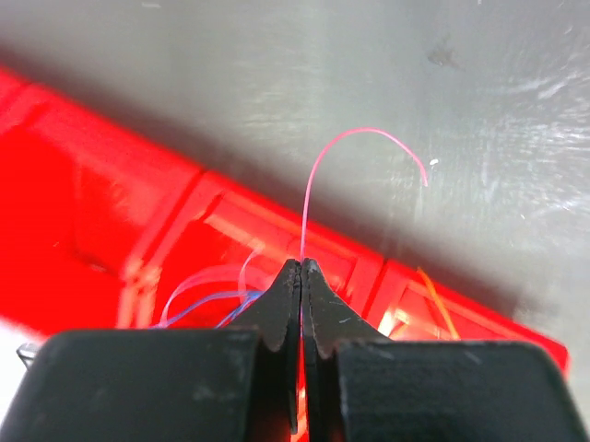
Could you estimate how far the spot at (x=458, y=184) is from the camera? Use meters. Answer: It's about 0.207 m away.
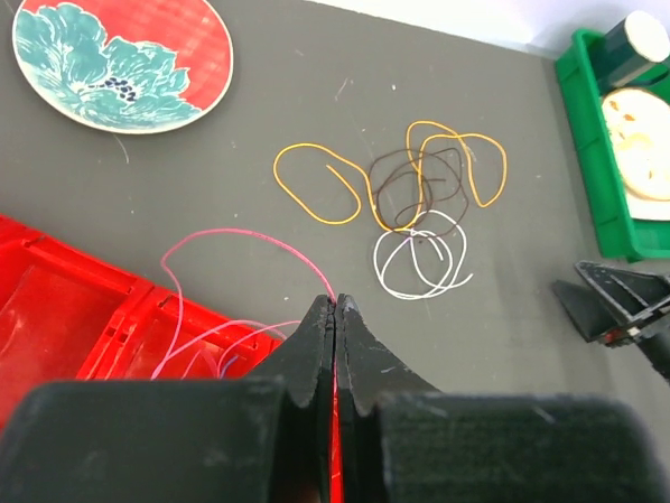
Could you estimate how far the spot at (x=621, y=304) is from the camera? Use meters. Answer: It's about 0.460 m away.
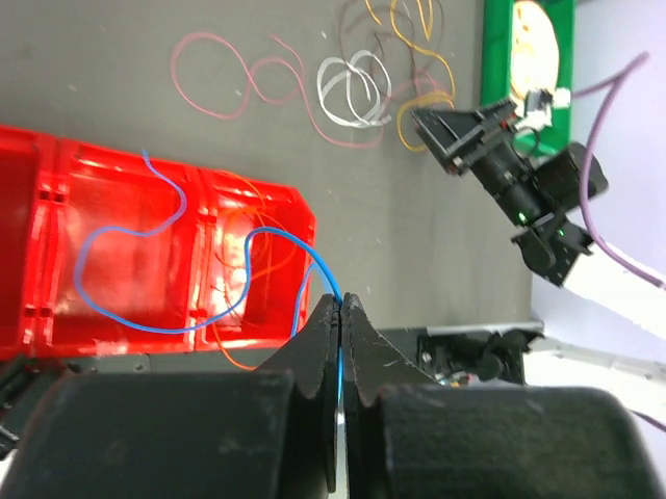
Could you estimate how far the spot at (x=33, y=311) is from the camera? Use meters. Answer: It's about 0.302 m away.
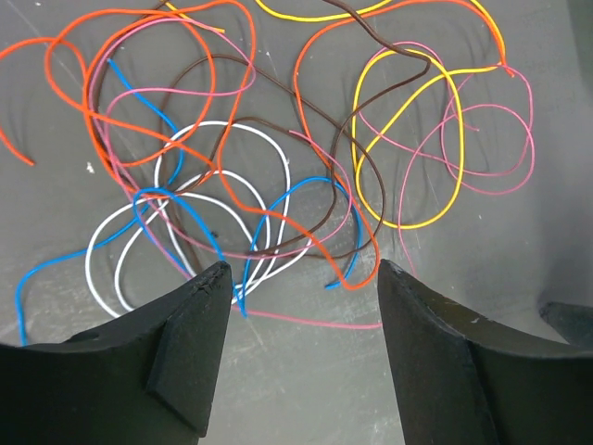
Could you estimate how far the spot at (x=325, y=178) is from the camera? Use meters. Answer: It's about 0.227 m away.
